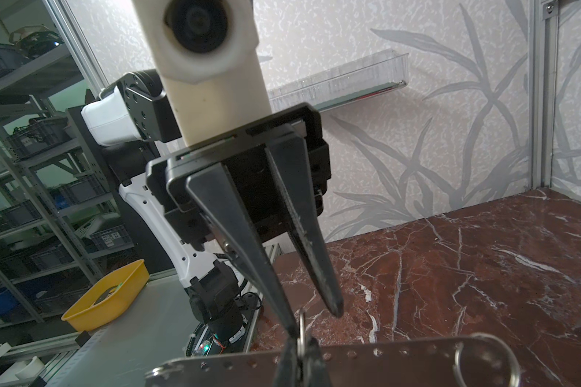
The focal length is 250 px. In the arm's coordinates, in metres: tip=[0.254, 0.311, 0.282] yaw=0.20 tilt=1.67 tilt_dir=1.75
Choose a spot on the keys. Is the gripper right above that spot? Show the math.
Keys: at (393, 377)
Going straight down, the gripper lands at: (295, 347)
Gap right in the picture: about 0.035 m
Gap up in the picture: about -0.001 m
Picture right, in the arm's axes = (cos(yaw), sin(yaw)) = (cos(0.20), sin(0.20)) = (0.980, 0.199)
Picture up, in the arm's axes = (-sin(yaw), cos(yaw)) = (-0.199, 0.980)
Move = gap right * picture right + gap up * picture up = 0.035 * (0.980, 0.199) + (-0.001) * (-0.199, 0.980) = (0.034, 0.006) m
Goal = tip + move = (0.254, 0.311) + (0.034, 0.006) = (0.288, 0.317) m
Distance to move = sqrt(0.034^2 + 0.006^2) = 0.035 m
Lined up (within 0.02 m)? 0.035 >= 0.02, so no
